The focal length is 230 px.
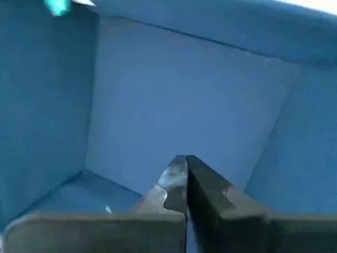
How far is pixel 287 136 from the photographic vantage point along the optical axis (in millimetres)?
206

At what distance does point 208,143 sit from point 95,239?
238 mm

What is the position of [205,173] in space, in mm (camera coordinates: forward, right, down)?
(81, 13, 17)

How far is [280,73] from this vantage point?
21.6 cm

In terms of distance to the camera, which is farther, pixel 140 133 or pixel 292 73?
pixel 140 133

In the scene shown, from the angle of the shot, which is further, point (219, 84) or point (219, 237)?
point (219, 84)

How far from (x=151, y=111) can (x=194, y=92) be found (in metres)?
0.056

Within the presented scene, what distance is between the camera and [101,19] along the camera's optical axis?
25.5cm

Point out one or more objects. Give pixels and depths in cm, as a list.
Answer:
- dark blue fabric bin (174, 105): 26.4 cm

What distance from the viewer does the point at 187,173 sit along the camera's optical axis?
0.082 metres

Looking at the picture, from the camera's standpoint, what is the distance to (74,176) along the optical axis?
307mm

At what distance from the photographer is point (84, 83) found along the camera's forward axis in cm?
26.8

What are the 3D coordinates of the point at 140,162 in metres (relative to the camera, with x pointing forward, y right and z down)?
(0.301, -0.038, 0.047)

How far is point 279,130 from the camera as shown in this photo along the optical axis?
0.226 m

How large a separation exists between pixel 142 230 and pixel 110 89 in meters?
0.263

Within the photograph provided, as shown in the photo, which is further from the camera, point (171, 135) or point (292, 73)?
point (171, 135)

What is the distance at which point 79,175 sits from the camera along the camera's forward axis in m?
0.313

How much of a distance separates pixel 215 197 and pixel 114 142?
0.252 m
